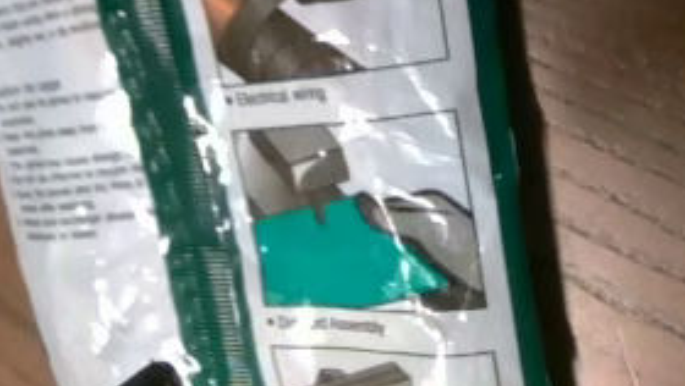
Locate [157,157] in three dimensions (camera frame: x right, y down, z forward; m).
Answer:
(-0.039, -0.008, 0.178)

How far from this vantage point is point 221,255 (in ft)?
0.583

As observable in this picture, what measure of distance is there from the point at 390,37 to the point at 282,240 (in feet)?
0.164

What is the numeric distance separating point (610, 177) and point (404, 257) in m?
0.042

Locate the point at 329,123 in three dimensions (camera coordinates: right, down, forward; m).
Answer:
(-0.002, -0.014, 0.153)

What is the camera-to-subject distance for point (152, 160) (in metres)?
0.179

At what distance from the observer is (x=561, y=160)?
151 millimetres

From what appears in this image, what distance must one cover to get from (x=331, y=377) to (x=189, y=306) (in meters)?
0.037

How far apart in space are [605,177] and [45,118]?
12.6cm

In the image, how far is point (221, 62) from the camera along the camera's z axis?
164 millimetres

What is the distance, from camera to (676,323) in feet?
0.490

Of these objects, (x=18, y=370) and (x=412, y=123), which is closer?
(x=412, y=123)

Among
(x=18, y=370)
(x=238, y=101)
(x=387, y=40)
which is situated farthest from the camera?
(x=18, y=370)

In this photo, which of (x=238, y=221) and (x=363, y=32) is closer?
(x=363, y=32)

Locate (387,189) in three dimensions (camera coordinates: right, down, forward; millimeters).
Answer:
(9, -1, 151)

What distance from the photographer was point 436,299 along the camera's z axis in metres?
0.153

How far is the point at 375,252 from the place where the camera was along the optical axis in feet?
0.513

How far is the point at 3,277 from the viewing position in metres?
0.234

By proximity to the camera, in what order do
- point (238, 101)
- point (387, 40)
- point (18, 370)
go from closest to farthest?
point (387, 40) < point (238, 101) < point (18, 370)

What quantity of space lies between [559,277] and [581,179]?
0.021 m

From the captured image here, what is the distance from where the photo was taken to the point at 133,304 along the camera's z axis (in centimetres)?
19.3
